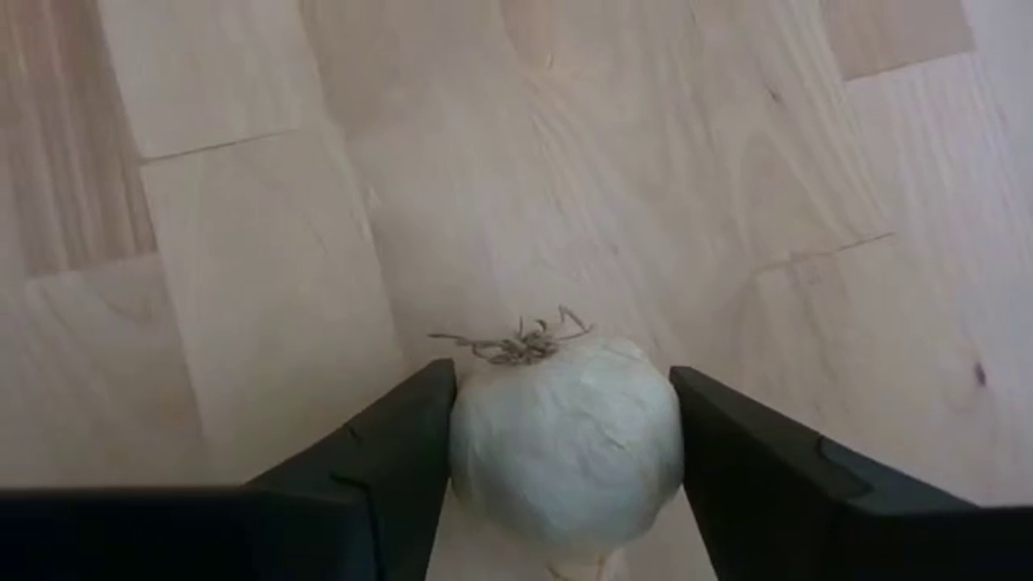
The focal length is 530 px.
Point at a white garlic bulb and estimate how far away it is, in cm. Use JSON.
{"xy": [562, 436], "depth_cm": 8.7}
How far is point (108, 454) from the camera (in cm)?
11.6
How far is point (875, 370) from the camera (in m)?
0.146
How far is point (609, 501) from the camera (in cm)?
8.6
